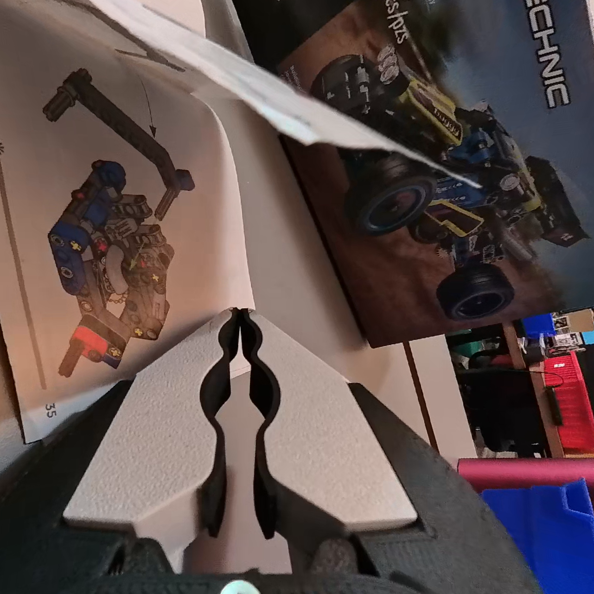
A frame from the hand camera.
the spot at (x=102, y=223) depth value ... 0.118 m
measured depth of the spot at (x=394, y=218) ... 0.242 m
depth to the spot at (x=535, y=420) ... 1.481 m
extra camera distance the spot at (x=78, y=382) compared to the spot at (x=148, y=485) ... 0.035 m
